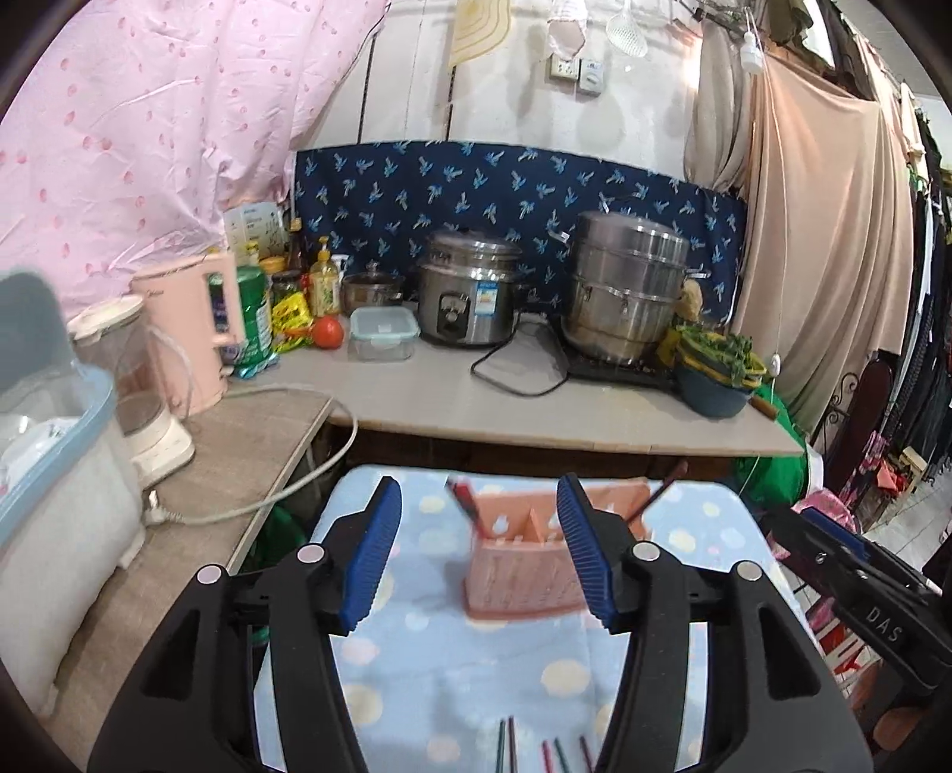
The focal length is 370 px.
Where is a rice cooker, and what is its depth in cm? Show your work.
Position in the image: (467, 298)
Endpoints: (464, 347), (473, 235)
Apparent size = sqrt((473 - 464)^2 + (347 - 235)^2) = 112 px
Physical size ≈ 25.5 cm
Distance = focal length * physical size / apparent size = 370 * 25.5 / 112 = 84.2 cm
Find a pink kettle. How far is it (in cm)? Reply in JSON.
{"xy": [191, 333], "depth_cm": 43.2}
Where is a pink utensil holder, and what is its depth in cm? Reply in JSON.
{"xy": [524, 571], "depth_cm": 29.3}
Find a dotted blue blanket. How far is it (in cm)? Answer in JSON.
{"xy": [453, 672], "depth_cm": 27.5}
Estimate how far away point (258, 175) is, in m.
0.741
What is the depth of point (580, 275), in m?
0.747
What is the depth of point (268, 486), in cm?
38.0
